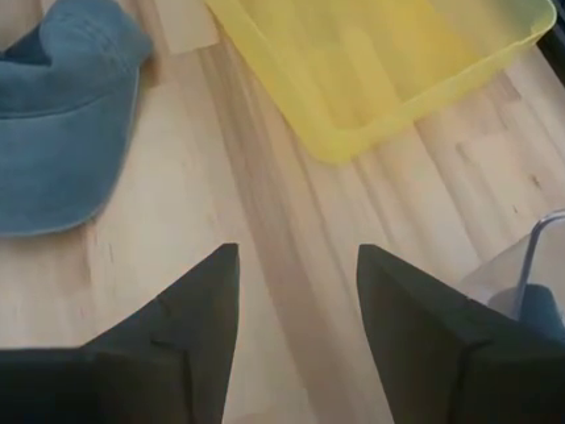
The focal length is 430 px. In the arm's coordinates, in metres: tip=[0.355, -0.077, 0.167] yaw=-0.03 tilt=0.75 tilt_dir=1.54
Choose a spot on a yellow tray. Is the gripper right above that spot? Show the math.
Yellow tray: at (373, 41)
Spot straight below the gripper: (279, 323)
Error right in the image: about 0.079 m
Error up in the image: about 0.221 m
Image right, in the arm's axes = (cos(yaw), sin(yaw)) = (cos(-0.03), sin(-0.03)) = (1.000, -0.030)
Image up, in the arm's axes = (-sin(yaw), cos(yaw)) = (0.030, 1.000)
Move = error right * image right + error up * image up = 0.079 * (1.000, -0.030) + 0.221 * (0.030, 1.000) = (0.086, 0.219) m
Target = tip + move = (0.355, -0.077) + (0.086, 0.219) = (0.441, 0.142) m
Length of the move = sqrt(0.086^2 + 0.219^2) = 0.235 m
Lined up (within 0.02 m)? 0.235 >= 0.02, so no
